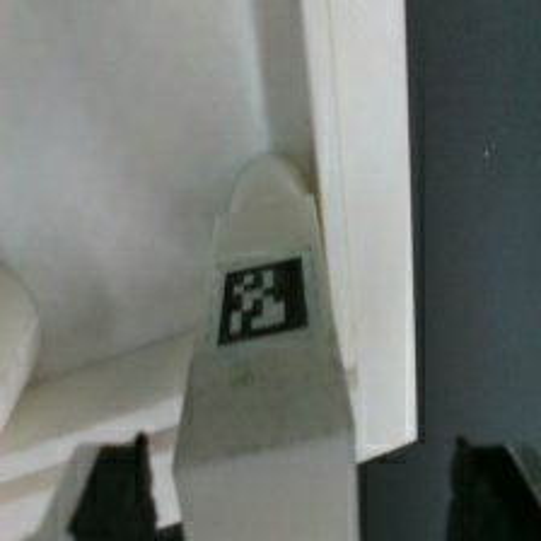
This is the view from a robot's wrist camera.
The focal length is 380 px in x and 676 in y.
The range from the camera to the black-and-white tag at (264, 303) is 8.7 centimeters.
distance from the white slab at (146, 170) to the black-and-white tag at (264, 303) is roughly 7.8 centimeters
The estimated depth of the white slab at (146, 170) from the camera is 14.5 centimeters.
